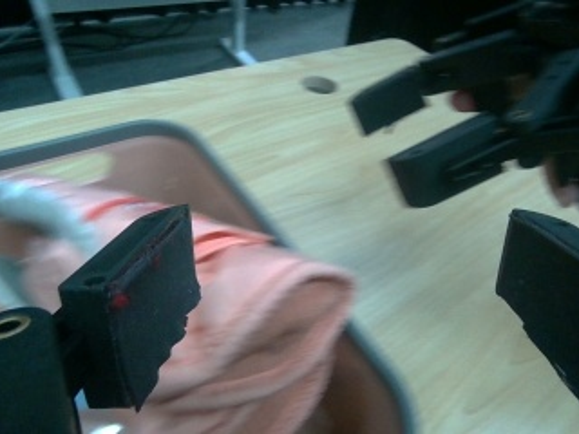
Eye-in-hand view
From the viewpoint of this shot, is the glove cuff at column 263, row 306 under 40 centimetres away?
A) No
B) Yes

B) Yes

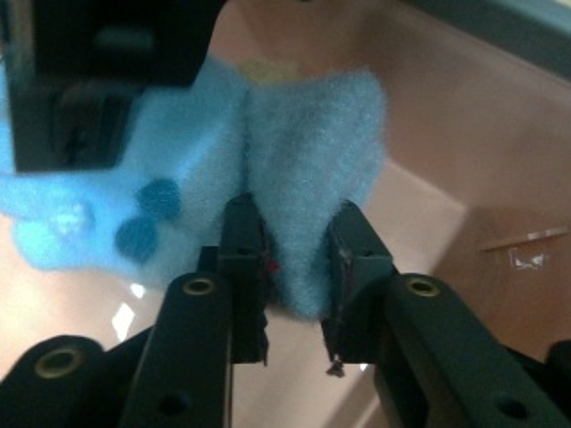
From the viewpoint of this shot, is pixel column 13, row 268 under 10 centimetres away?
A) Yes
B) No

B) No

